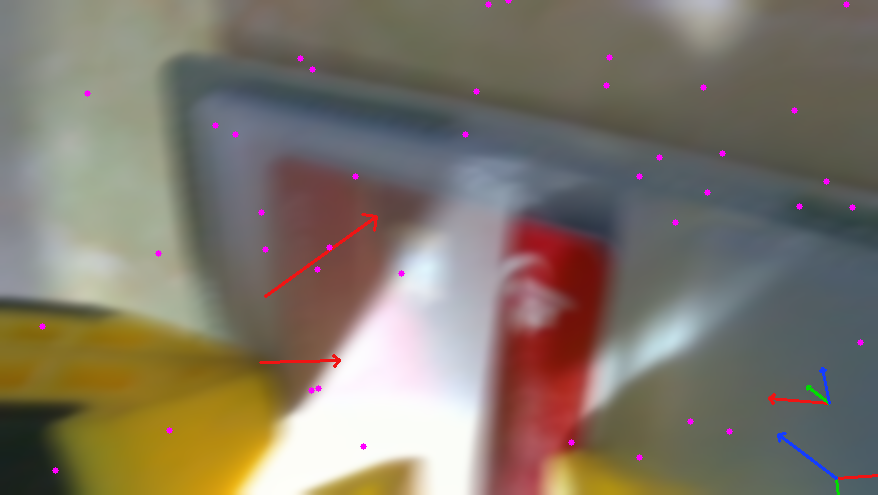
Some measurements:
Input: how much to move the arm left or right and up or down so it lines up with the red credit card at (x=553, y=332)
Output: right by 0.4 inches, up by 0.8 inches
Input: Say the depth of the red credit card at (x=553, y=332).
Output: approx. 3.6 inches
